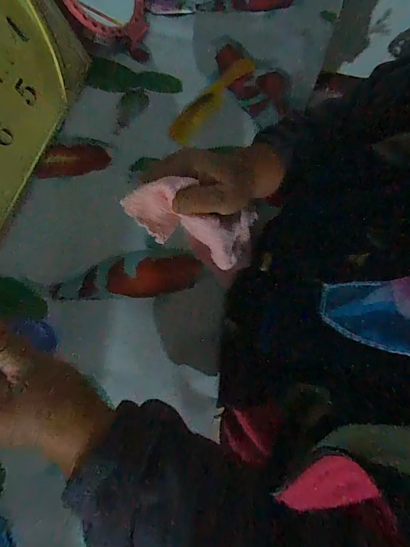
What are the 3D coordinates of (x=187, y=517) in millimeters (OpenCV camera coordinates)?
(-14, 166, 280)

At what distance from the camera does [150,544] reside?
10.44 inches

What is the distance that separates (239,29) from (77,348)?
2.125 feet

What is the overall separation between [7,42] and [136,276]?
37.1 centimetres

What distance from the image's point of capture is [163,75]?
527 millimetres

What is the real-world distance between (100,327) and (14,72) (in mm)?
381

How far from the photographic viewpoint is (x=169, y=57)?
52.5cm

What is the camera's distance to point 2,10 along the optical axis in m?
0.363

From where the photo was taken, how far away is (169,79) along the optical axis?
52.7cm

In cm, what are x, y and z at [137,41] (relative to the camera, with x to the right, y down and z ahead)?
(-12.6, -43.1, 51.4)

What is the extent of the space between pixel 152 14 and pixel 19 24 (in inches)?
10.24

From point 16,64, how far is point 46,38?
64 millimetres

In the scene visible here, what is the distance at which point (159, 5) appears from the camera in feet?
1.762

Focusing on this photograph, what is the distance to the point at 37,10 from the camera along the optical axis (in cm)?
39.5

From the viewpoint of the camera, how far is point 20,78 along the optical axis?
16.75 inches

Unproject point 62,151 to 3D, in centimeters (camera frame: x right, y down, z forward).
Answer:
(-22.7, -20.1, 47.9)

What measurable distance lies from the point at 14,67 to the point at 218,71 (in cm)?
32.5

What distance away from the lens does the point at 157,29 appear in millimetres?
524
